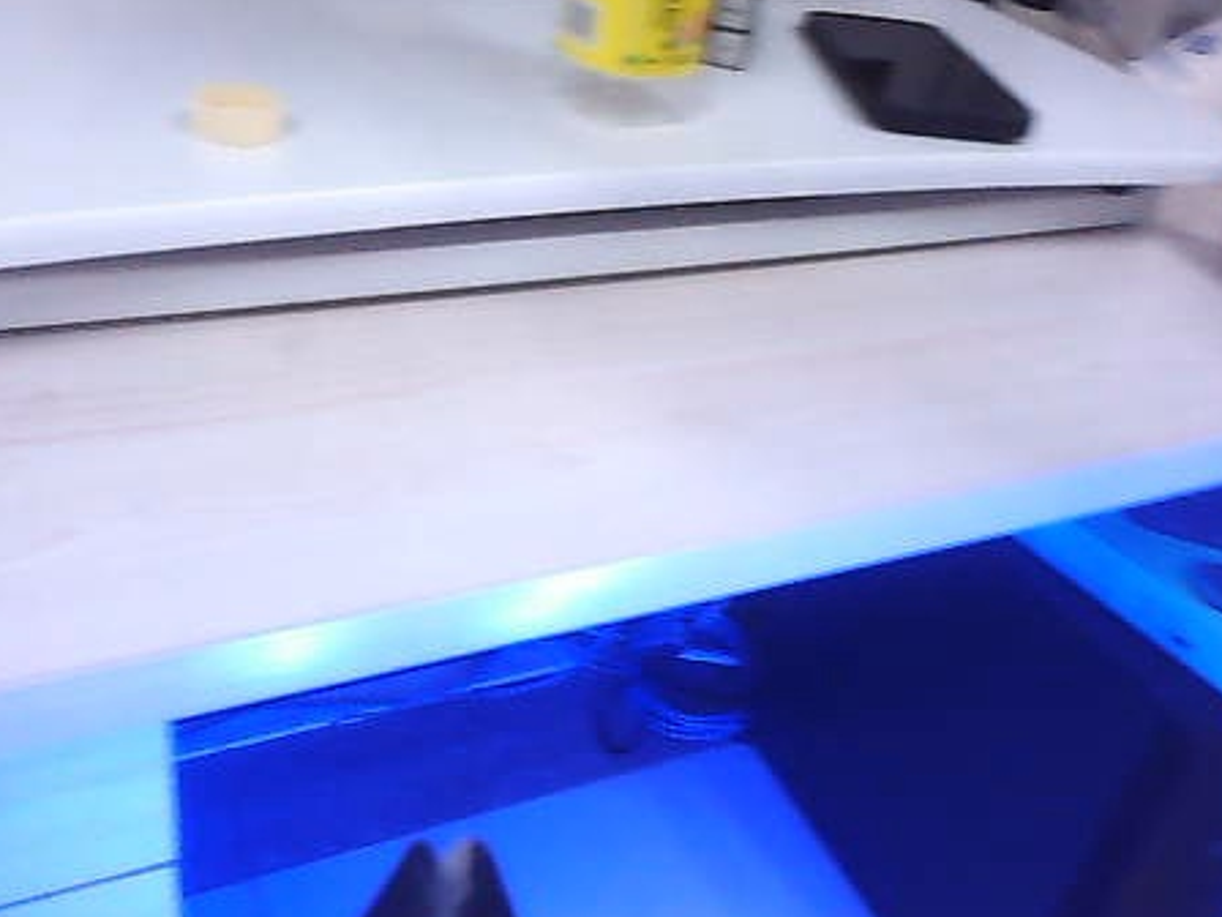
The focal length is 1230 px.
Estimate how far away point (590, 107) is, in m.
0.562
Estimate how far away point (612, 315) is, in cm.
52.3
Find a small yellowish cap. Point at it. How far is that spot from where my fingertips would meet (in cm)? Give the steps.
Where the fingertips would meet: at (455, 882), depth ≈ 9.5 cm
Small yellowish cap: at (230, 110), depth ≈ 46.9 cm
Forward = object depth - fingertip depth = 46.9 - 9.5 = 37.4 cm
Right of the fingertips ≈ -12.2 cm
Down from the fingertips ≈ -14.2 cm
Total distance = √(forward² + right² + down²) = √(37.4² + (-12.2)² + (-14.2)²) = 41.8 cm
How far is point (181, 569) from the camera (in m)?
0.357
